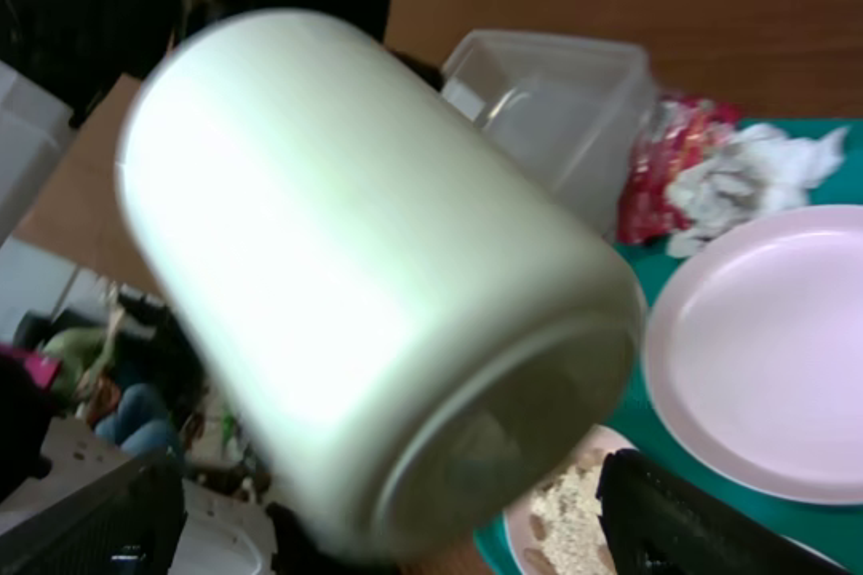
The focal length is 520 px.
> By how much should the gripper move forward to bring its tips level with the teal tray located at column 860, row 534? Use a full sentence.
The fingertips would draw level with the teal tray located at column 860, row 534 after a forward move of 4.8 inches.
> Calculate the gripper-frame translation, excluding approach, that aligns the gripper with the teal tray located at column 860, row 534. Use a full sentence.
Centering the claw on the teal tray located at column 860, row 534 means moving it 9.7 inches to the right and 6.3 inches down.
